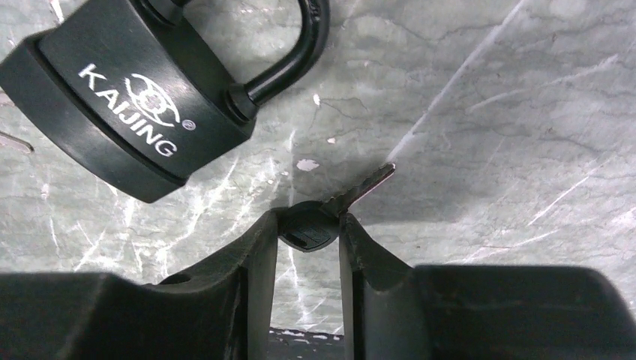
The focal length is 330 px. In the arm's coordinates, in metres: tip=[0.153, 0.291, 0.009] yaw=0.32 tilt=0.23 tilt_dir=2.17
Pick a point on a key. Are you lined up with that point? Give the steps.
Key: at (310, 220)
Spot straight below the gripper: (311, 219)
Gap right in the picture ≈ 0.000 m
Gap up in the picture ≈ 0.003 m
Picture right, in the arm's axes = (cos(yaw), sin(yaw)) = (cos(0.32), sin(0.32)) = (0.949, 0.315)
Picture up, in the arm's axes = (-sin(yaw), cos(yaw)) = (-0.315, 0.949)
Move = gap right * picture right + gap up * picture up = 0.000 * (0.949, 0.315) + 0.003 * (-0.315, 0.949) = (-0.001, 0.003) m
Target = tip + move = (0.153, 0.291) + (-0.001, 0.003) = (0.152, 0.294) m
Length of the move = sqrt((-0.001)^2 + 0.003^2) = 0.003 m
Lined up (within 0.02 m)? 0.003 < 0.02, so yes
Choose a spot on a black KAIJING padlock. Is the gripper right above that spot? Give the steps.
Black KAIJING padlock: at (118, 82)
Spot straight below the gripper: (311, 219)
Gap right in the picture ≈ -0.048 m
Gap up in the picture ≈ 0.074 m
Picture right, in the arm's axes = (cos(yaw), sin(yaw)) = (cos(0.32), sin(0.32)) = (0.949, 0.315)
Picture up, in the arm's axes = (-sin(yaw), cos(yaw)) = (-0.315, 0.949)
Move = gap right * picture right + gap up * picture up = -0.048 * (0.949, 0.315) + 0.074 * (-0.315, 0.949) = (-0.069, 0.055) m
Target = tip + move = (0.153, 0.291) + (-0.069, 0.055) = (0.084, 0.346) m
Length of the move = sqrt((-0.069)^2 + 0.055^2) = 0.088 m
Lined up (within 0.02 m)? 0.088 >= 0.02, so no
